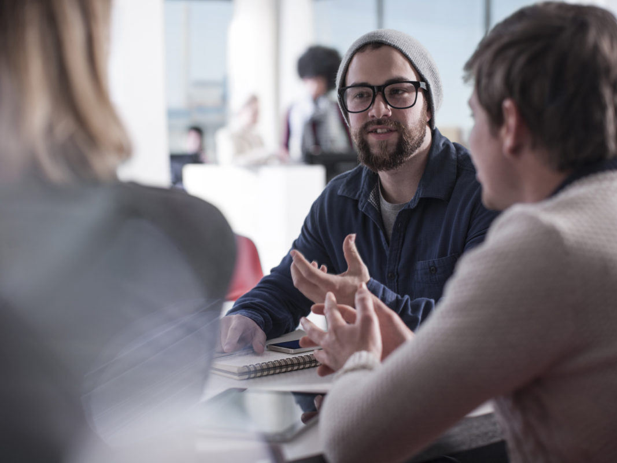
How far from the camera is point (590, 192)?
753mm

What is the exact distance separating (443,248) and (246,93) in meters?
9.41

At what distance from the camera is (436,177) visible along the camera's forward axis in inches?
68.4

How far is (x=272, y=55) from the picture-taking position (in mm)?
11086

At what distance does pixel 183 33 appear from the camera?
10.4 meters

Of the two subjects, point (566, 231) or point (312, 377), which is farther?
point (312, 377)

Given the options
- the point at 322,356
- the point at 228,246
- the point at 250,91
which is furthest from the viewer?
the point at 250,91

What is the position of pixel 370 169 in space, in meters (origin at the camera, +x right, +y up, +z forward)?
(0.20, 0.20, 1.91)

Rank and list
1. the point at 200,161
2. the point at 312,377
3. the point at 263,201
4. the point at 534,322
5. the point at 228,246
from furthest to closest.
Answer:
the point at 200,161 > the point at 263,201 > the point at 312,377 > the point at 228,246 > the point at 534,322

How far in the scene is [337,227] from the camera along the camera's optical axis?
1870 mm

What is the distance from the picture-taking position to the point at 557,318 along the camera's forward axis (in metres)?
0.68

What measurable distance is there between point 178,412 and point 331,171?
13.0ft

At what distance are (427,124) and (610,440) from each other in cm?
133

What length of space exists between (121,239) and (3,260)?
0.43ft

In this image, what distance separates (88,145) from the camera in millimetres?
691

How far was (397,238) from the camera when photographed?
68.3 inches

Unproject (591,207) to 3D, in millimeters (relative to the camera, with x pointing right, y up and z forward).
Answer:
(339, 29, 730)

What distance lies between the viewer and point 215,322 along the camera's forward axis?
87 cm

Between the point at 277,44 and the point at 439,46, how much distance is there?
10.1 feet

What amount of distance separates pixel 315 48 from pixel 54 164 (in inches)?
246

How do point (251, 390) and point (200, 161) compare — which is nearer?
point (251, 390)

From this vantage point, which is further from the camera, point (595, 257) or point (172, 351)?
point (172, 351)

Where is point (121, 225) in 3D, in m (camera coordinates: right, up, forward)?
(-0.22, 0.01, 0.72)
